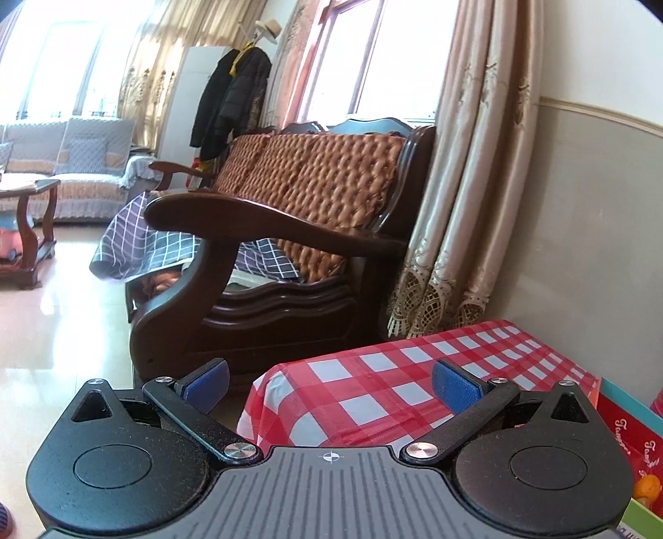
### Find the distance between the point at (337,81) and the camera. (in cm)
132.5 cm.

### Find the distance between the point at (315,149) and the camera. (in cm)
104.6 cm.

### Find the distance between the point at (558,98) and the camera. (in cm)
47.9 cm.

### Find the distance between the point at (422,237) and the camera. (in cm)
64.0 cm.

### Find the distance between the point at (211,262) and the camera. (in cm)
50.8 cm.

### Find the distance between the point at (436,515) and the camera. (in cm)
4.1 cm.

